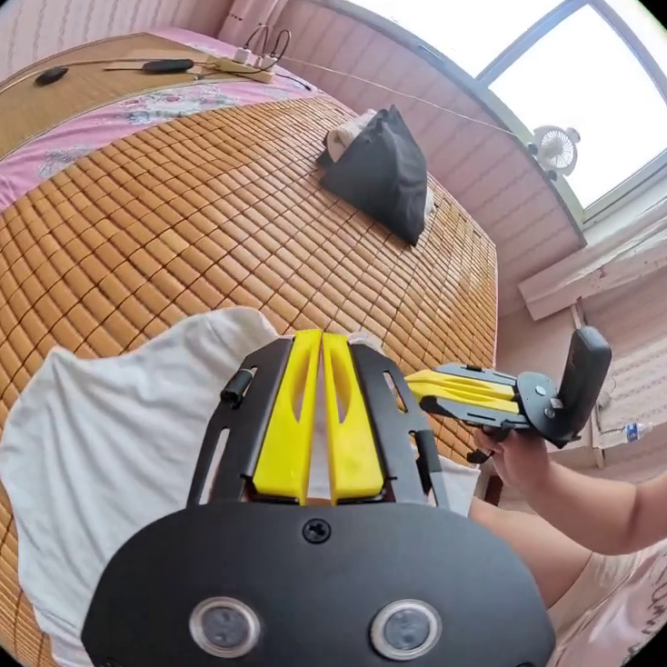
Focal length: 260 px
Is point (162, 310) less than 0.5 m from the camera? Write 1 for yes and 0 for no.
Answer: 1
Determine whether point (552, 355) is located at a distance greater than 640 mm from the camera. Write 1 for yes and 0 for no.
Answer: 1
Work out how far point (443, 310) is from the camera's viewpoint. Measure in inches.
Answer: It's 17.9 in away.
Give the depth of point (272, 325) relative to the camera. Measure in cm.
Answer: About 27.8 cm from the camera.
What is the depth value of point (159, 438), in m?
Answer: 0.184 m from the camera.
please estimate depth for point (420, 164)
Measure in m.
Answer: Maybe 0.497 m.
